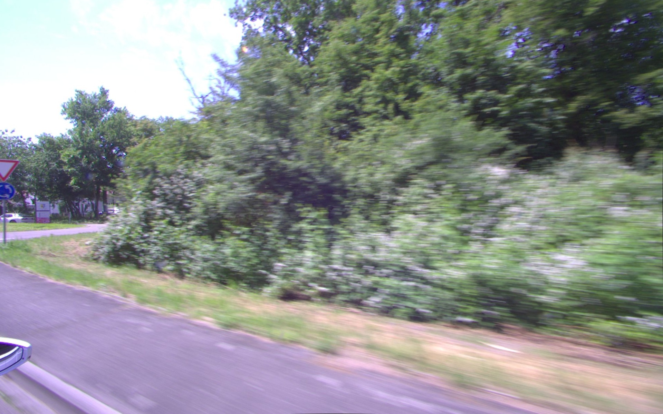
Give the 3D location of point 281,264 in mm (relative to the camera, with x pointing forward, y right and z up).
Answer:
(7795, -1156, -1138)

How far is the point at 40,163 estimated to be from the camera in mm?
39422

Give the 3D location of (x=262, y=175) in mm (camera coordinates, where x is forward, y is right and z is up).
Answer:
(9256, -1902, 1009)

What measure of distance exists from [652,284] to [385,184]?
5.70 meters

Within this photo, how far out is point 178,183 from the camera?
439 inches

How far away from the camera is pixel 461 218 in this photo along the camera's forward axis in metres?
7.45

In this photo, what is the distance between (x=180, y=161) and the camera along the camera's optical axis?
11.7m

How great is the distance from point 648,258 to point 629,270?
18.7 inches

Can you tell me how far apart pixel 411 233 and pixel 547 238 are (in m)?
2.64

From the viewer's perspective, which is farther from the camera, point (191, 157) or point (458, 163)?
point (191, 157)

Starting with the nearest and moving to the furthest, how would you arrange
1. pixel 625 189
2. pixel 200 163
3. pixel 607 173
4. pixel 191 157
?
pixel 625 189
pixel 607 173
pixel 200 163
pixel 191 157

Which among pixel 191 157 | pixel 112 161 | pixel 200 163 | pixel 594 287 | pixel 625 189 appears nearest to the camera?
pixel 594 287

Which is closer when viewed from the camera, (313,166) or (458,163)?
(458,163)

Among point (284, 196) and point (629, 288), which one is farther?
point (284, 196)

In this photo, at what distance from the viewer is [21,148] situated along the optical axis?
41.2 metres

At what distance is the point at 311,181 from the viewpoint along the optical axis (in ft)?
29.8

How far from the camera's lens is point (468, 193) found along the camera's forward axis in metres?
7.83

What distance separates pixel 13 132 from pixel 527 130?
54102 mm

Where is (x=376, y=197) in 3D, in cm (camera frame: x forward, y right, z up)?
(942, 124, 43)

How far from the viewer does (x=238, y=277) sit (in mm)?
8680

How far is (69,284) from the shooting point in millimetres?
6430

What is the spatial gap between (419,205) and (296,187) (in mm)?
3594

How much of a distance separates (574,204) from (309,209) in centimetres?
616
